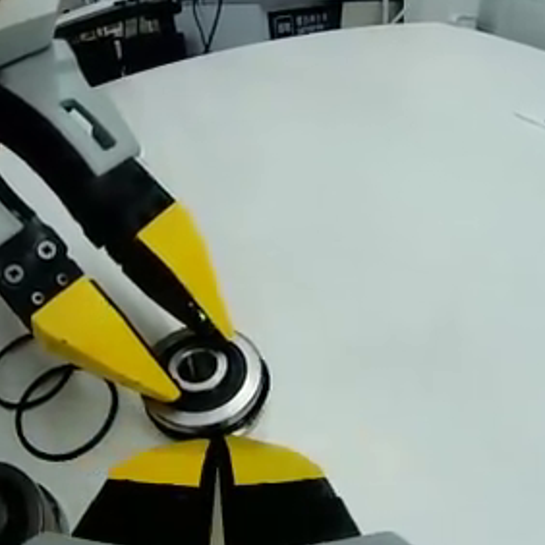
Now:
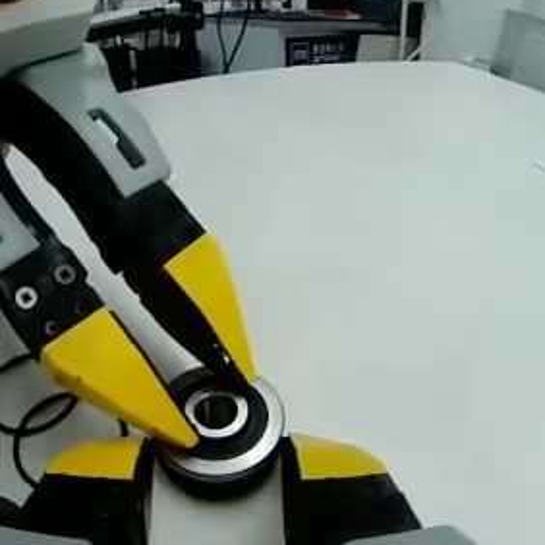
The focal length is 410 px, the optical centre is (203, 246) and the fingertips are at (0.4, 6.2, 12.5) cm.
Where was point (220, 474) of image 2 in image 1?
[203, 425]
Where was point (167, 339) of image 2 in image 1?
[149, 303]
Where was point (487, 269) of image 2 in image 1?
[466, 220]
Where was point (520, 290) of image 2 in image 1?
[500, 239]
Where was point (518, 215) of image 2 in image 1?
[499, 166]
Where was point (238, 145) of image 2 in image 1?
[218, 121]
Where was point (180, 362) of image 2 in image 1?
[164, 324]
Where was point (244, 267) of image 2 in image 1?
[219, 233]
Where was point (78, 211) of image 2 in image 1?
[60, 194]
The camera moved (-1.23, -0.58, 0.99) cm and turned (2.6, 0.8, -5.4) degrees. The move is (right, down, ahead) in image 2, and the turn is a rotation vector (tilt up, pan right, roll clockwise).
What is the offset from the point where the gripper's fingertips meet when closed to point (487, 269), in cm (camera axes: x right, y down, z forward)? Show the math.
In image 1: (466, 220)
Lens distortion: too large to triangulate
Depth ≈ 18.9 cm
Right of the camera ≈ 15.9 cm
Down from the camera ≈ 1.3 cm
Offset = (right, down, depth) - fingertips = (15.9, 1.3, 18.9) - (0.4, 6.2, 12.5) = (15.5, -4.9, 6.4) cm
Would closing now pinch that exact spot? no
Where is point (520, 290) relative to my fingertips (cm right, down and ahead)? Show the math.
In image 1: (500, 239)
Lens distortion: too large to triangulate
Depth ≈ 17.1 cm
Right of the camera ≈ 17.1 cm
Down from the camera ≈ 2.4 cm
Offset = (right, down, depth) - fingertips = (17.1, 2.4, 17.1) - (0.4, 6.2, 12.5) = (16.7, -3.8, 4.6) cm
Would closing now pinch that exact spot? no
